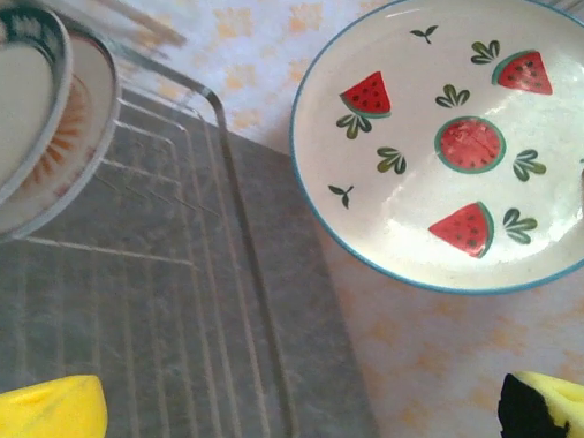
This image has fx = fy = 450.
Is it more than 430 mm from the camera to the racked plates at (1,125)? no
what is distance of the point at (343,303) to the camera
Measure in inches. Close to 32.4 in.
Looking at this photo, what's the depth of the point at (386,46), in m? Depth: 0.301 m.
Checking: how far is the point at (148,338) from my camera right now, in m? 0.454 m, roughly.
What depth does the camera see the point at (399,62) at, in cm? 29.8 cm from the camera.
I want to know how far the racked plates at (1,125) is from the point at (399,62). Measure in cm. Estimated: 27.2 cm.
